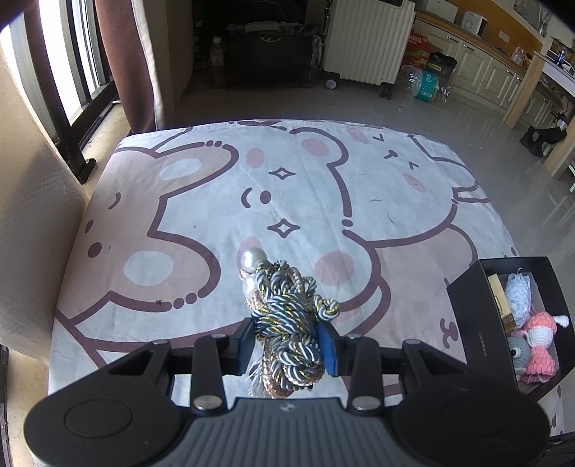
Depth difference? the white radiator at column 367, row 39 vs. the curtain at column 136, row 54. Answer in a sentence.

Seen from the camera, the white radiator at column 367, row 39 lies further off than the curtain at column 136, row 54 by about 465 millimeters.

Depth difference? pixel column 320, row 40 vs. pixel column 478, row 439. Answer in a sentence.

Seen from the camera, pixel column 320, row 40 lies further off than pixel column 478, row 439 by about 769 millimeters.

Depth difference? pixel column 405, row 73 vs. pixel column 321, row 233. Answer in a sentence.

Seen from the camera, pixel column 405, row 73 lies further off than pixel column 321, row 233 by about 755 millimeters.

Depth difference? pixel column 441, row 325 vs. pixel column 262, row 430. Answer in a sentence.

Seen from the camera, pixel column 441, row 325 lies further off than pixel column 262, row 430 by about 219 millimeters.

